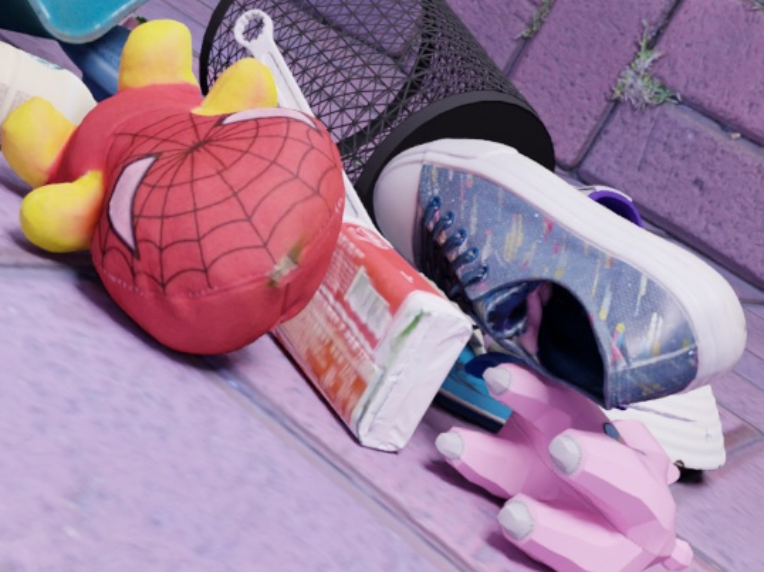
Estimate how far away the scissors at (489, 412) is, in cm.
69.6
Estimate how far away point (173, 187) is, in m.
0.592
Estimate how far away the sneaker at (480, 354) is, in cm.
82.6
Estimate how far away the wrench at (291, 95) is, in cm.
91.2
